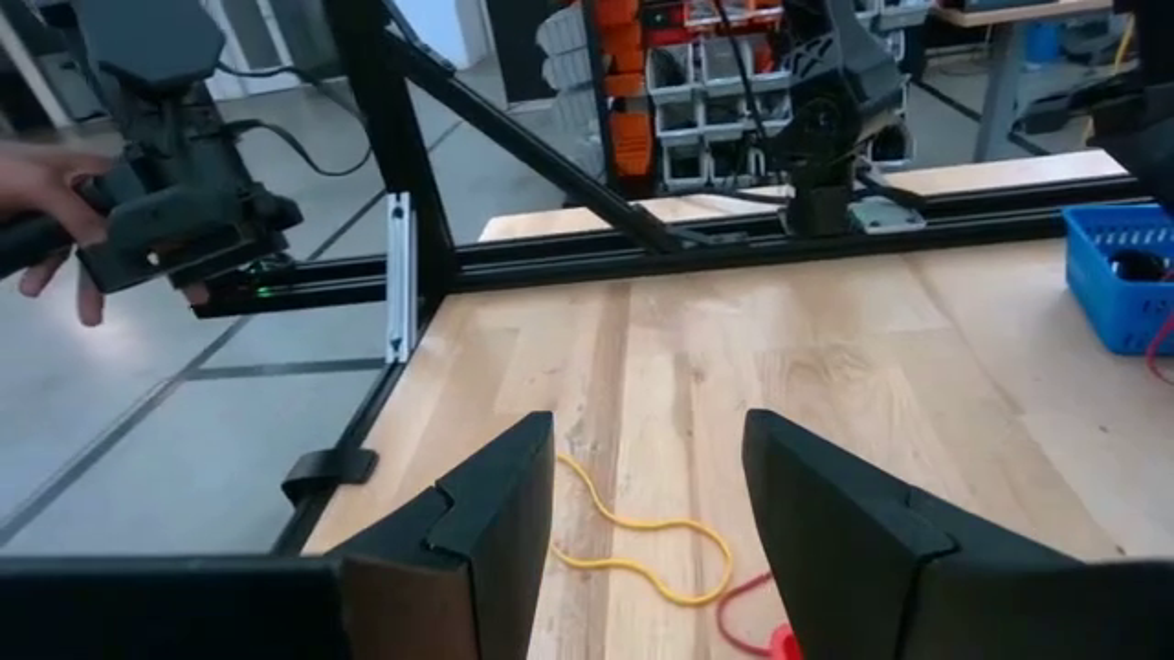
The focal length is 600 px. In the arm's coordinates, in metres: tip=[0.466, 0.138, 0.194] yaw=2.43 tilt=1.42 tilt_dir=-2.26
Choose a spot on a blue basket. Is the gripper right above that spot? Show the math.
Blue basket: at (1127, 305)
Spot straight below the gripper: below the picture
Gap right in the picture ≈ 0.288 m
Gap up in the picture ≈ 0.228 m
Picture right, in the arm's axes = (cos(yaw), sin(yaw)) = (cos(2.43), sin(2.43)) = (-0.757, 0.653)
Picture up, in the arm's axes = (-sin(yaw), cos(yaw)) = (-0.653, -0.757)
Move = gap right × picture right + gap up × picture up = 0.288 × (-0.757, 0.653) + 0.228 × (-0.653, -0.757) = (-0.367, 0.015) m
Target = tip + move = (0.466, 0.138) + (-0.367, 0.015) = (0.099, 0.153) m
Length of the move = √((-0.367)² + 0.015²) = 0.367 m
Lined up (within 0.02 m)? 0.367 ≥ 0.02, so no
